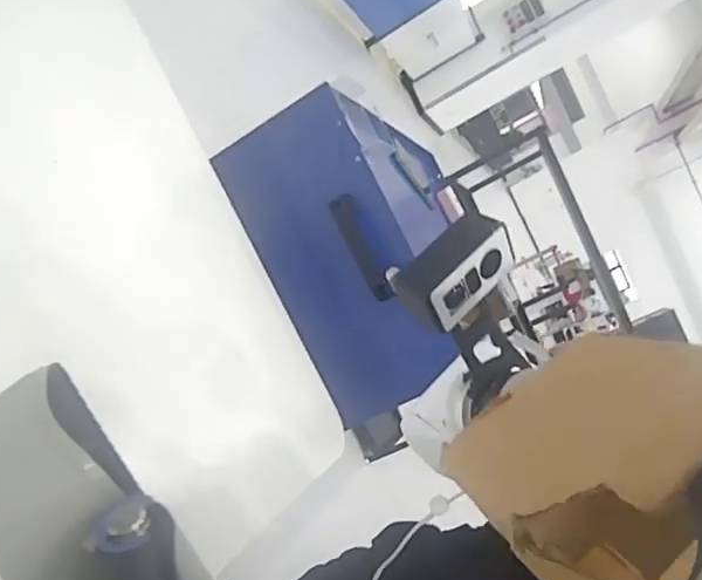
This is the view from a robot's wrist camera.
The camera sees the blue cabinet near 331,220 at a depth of 725 millimeters.
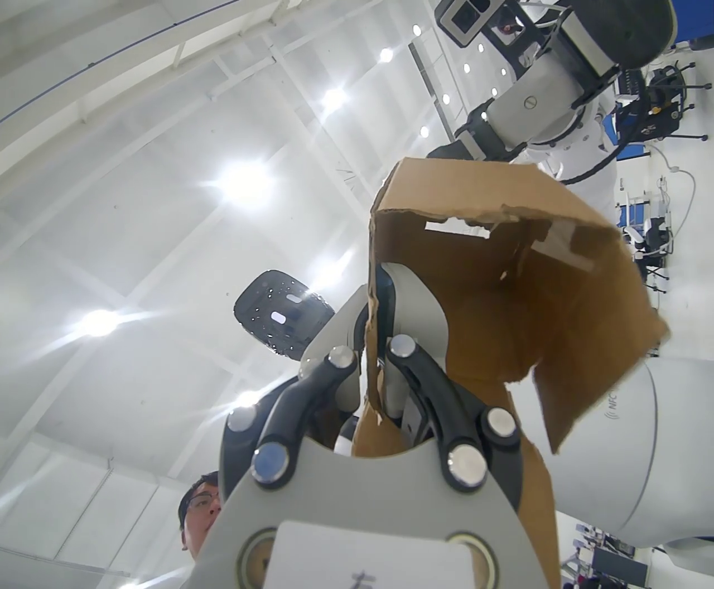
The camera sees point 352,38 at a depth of 4366 millimeters.
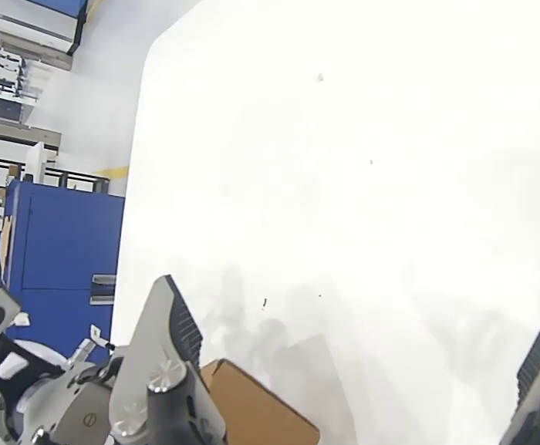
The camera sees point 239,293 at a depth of 389 millimeters.
